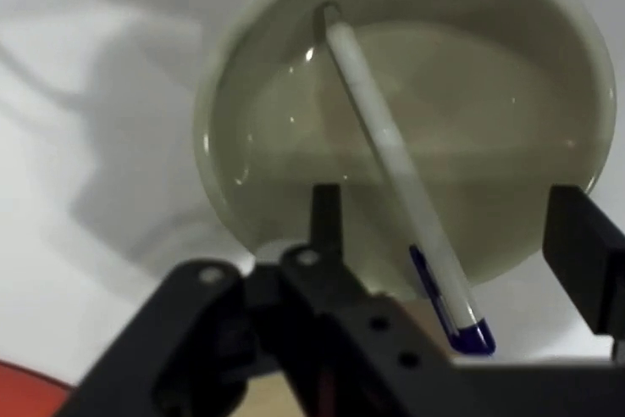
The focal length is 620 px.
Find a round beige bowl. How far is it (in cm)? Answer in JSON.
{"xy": [480, 39], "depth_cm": 23.0}
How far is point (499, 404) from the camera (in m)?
0.086
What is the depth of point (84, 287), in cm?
31.7
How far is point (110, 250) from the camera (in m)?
0.304
